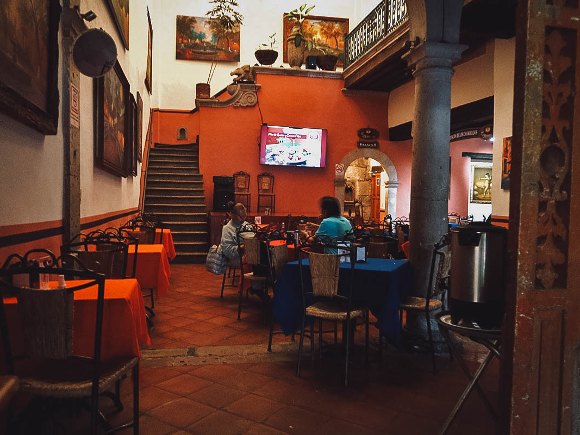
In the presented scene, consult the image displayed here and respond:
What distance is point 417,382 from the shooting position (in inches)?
122

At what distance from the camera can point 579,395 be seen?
1532 millimetres

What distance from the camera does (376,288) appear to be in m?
3.32

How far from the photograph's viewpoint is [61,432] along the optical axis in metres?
2.29

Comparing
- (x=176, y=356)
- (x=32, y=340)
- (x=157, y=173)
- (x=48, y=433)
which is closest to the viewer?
(x=32, y=340)

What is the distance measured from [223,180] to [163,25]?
6.54 m

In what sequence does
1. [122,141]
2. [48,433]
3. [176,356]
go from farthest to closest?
[122,141] → [176,356] → [48,433]

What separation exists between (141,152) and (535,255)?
8482 millimetres

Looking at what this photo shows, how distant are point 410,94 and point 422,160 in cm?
654

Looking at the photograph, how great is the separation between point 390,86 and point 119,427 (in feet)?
33.0

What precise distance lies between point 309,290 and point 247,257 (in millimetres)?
1394

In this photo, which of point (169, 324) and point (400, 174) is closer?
point (169, 324)

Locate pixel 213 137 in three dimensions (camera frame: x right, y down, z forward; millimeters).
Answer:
(-1765, -1833, 10512)

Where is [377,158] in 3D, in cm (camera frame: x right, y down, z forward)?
(217, -147, 1136)

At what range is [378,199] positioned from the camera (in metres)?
15.0

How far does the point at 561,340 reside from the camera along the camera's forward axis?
61.4 inches

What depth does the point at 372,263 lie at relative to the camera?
3.62m

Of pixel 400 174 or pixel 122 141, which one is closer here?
pixel 122 141

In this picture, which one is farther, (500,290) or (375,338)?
(375,338)

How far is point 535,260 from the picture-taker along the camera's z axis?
1.53 m

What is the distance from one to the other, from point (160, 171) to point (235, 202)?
2.05 m

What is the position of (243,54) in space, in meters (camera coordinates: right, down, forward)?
(-1.43, -5.04, 14.14)

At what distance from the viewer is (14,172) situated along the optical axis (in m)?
2.40
